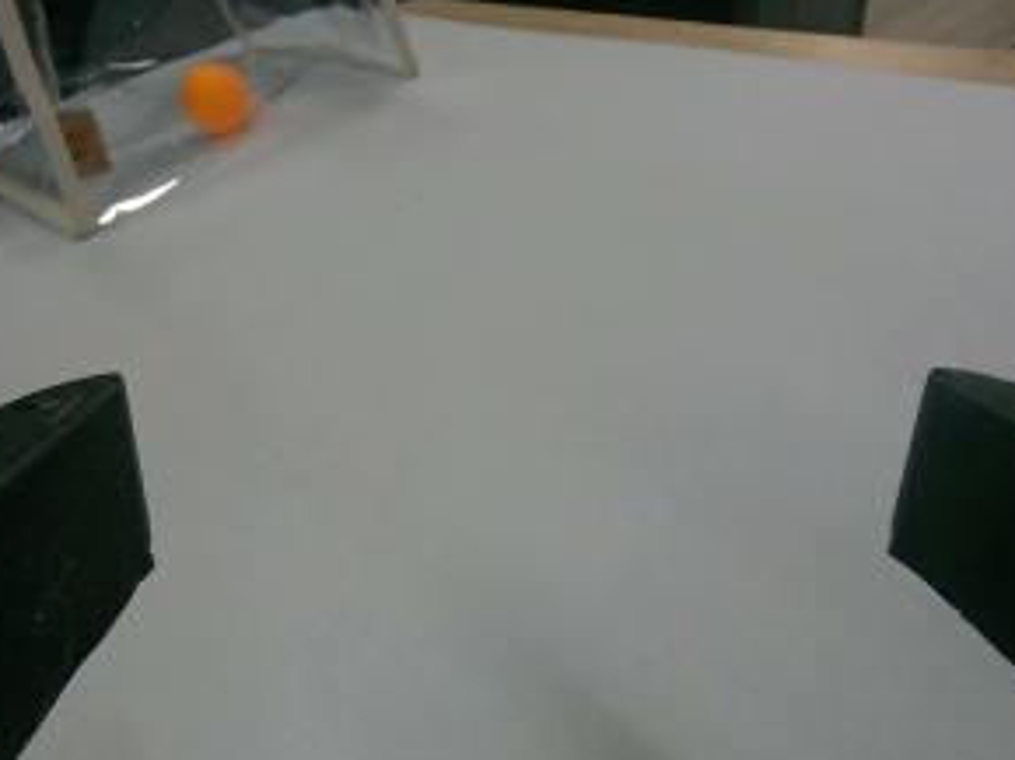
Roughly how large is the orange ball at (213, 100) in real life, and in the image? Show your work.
True size ≈ 4.1 cm
Endpoints: (213, 64), (213, 134)
Size in the image = 134 - 64 = 70 px
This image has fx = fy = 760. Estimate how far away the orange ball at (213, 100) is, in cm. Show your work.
Depth = focal length · true size / size in the image = 760 · 4.1 / 70 = 44.5 cm
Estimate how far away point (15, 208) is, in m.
0.443
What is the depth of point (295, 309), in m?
0.301
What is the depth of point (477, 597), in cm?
18.4
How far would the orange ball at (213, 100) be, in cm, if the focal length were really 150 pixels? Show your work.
Depth = focal length · true size / size in the image = 150 · 4.1 / 70 = 8.8 cm
